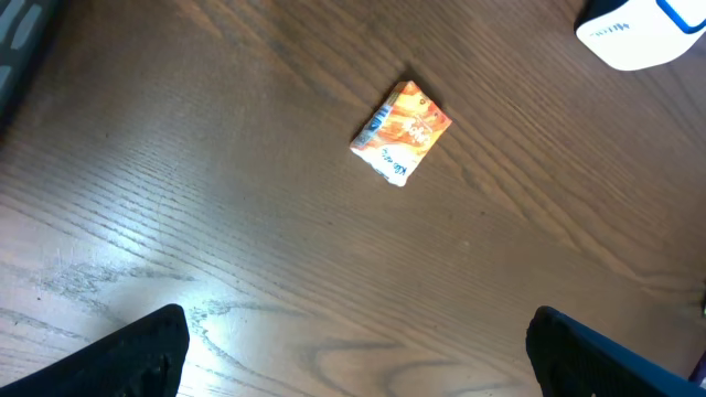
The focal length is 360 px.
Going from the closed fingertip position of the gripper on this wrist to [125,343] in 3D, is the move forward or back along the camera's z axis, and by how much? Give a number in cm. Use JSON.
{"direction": "back", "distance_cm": 2.1}

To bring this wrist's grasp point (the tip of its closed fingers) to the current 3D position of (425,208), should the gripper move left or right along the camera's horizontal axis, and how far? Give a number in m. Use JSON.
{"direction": "right", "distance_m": 0.069}

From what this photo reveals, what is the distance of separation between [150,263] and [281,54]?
0.194 meters

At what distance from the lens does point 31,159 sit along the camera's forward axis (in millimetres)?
243

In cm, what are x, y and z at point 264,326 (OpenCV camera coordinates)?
(-8.4, 11.7, 32.6)

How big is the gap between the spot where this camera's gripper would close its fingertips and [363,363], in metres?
0.306

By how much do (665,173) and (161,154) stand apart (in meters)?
0.564

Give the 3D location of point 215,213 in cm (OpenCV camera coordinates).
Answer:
(-11.4, 1.1, 29.0)

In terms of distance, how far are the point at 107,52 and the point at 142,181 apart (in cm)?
9.1

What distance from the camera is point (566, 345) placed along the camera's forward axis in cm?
7.9

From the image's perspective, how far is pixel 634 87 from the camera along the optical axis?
396 millimetres

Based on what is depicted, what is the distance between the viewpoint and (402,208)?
0.342 meters

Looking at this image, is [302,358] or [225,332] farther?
[302,358]

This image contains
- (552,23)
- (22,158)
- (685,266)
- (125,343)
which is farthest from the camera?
(685,266)

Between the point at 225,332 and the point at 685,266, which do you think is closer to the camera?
the point at 225,332

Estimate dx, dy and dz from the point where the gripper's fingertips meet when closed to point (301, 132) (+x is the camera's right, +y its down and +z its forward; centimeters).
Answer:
(-4.4, -8.9, 20.1)

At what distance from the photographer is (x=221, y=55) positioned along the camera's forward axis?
26.5 centimetres

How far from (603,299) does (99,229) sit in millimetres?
565

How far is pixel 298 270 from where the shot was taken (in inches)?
12.75

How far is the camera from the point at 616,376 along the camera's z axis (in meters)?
0.065

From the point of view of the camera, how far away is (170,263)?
288mm

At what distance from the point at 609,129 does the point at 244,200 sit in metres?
0.399

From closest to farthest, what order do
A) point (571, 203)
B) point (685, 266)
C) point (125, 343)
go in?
point (125, 343), point (571, 203), point (685, 266)

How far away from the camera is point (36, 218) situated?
252 millimetres

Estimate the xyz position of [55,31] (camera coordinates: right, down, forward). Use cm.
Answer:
(-19.6, -11.0, 23.1)

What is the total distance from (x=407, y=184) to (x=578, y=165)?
0.211m

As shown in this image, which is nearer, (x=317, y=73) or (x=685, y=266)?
(x=317, y=73)
